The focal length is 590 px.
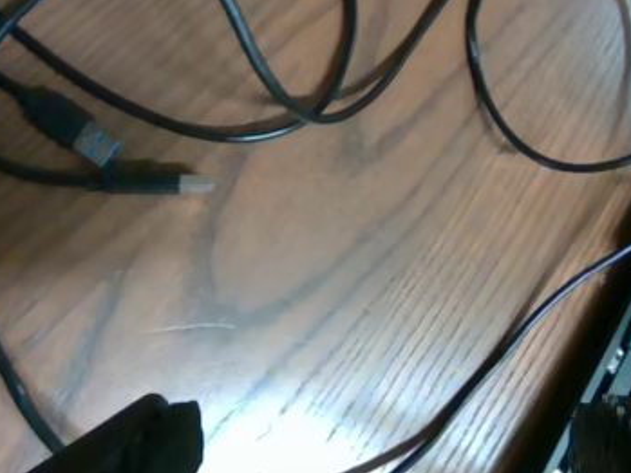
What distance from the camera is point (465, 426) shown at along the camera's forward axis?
11.13 inches

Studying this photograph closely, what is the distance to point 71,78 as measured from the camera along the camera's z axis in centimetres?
23.7

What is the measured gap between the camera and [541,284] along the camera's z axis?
30.4 cm

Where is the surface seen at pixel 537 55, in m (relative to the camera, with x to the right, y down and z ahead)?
(0.125, -0.102, 0.315)

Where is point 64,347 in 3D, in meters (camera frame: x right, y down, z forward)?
(-0.092, 0.041, 0.231)

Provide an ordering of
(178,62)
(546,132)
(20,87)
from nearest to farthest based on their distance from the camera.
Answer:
(20,87) < (178,62) < (546,132)

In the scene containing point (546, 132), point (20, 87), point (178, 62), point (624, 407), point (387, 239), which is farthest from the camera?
point (546, 132)

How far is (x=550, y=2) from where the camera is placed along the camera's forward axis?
321 millimetres

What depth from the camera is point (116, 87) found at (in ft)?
0.80

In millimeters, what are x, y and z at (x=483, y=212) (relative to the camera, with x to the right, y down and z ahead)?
(87, -13, 295)

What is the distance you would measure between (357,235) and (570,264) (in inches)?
5.06

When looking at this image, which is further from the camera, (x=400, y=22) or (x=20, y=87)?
(x=400, y=22)

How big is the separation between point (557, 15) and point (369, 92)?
0.444 ft

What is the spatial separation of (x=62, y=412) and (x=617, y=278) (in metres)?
0.28

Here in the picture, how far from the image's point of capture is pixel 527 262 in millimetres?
301

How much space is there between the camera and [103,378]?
235mm

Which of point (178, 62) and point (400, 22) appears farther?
point (400, 22)

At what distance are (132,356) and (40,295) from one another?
40mm

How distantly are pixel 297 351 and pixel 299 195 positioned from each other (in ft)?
0.22

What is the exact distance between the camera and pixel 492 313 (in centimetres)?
29.3

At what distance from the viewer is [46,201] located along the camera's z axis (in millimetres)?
233

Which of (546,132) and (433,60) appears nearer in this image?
(433,60)

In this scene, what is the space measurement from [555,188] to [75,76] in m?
0.24
